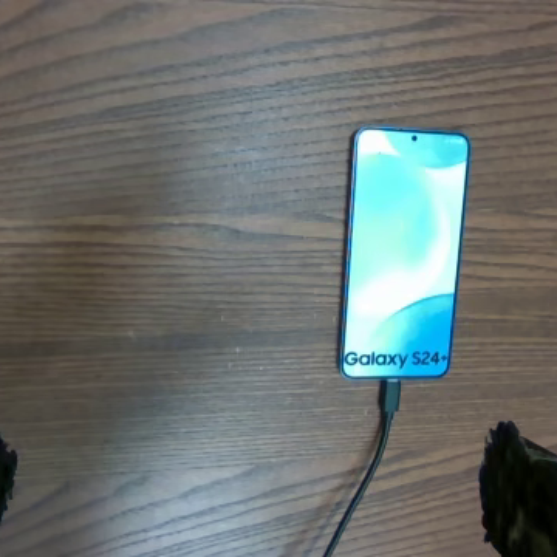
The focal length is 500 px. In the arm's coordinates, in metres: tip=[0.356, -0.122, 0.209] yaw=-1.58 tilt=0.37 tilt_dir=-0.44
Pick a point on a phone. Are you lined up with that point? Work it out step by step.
Phone: pixel (409, 161)
Going straight down, the gripper lands at: (194, 291)
Gap right in the image ≈ 0.130 m
Gap up in the image ≈ 0.081 m
Image right, in the arm's axes = (cos(yaw), sin(yaw)) = (cos(-1.58), sin(-1.58)) = (-0.009, -1.000)
Image up, in the arm's axes = (-sin(yaw), cos(yaw)) = (1.000, -0.009)
Move = gap right × image right + gap up × image up = 0.130 × (-0.009, -1.000) + 0.081 × (1.000, -0.009) = (0.080, -0.131) m
Goal = tip + move = (0.356, -0.122) + (0.080, -0.131) = (0.436, -0.253) m
Length of the move = √(0.080² + (-0.131)²) = 0.153 m
Lined up (within 0.02 m)? 0.153 ≥ 0.02, so no
